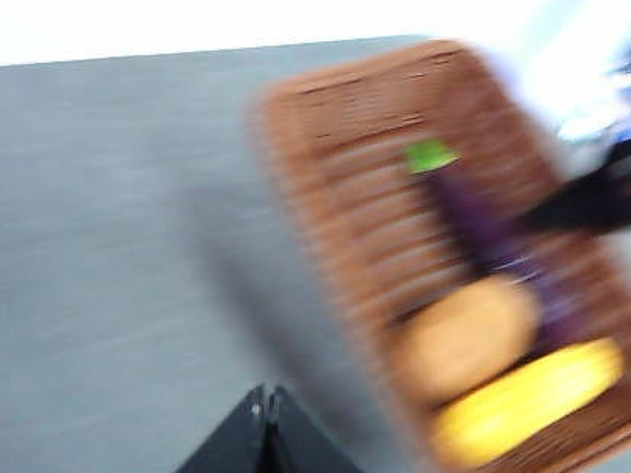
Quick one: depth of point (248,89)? about 858 millimetres
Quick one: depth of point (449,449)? about 405 millimetres
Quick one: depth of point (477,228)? about 501 millimetres
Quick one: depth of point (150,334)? about 551 millimetres
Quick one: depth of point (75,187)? about 643 millimetres
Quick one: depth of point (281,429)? about 108 millimetres
